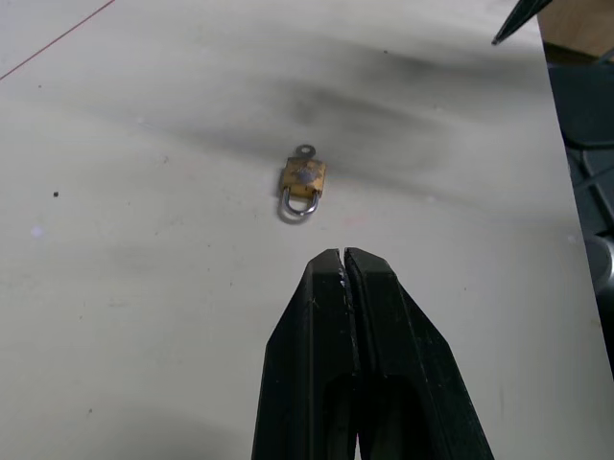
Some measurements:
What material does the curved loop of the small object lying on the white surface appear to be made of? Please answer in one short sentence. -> The curved loop appears to be made of shiny, silver-coloured metal.
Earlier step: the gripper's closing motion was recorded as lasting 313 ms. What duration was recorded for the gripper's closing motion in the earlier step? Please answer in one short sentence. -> The closing motion was recorded as lasting 313 ms.
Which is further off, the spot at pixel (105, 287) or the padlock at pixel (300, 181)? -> The padlock at pixel (300, 181)
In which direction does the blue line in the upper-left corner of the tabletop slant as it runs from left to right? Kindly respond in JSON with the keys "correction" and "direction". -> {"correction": "The line is red, not blue.", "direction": "upward"}
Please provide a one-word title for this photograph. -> Padlock
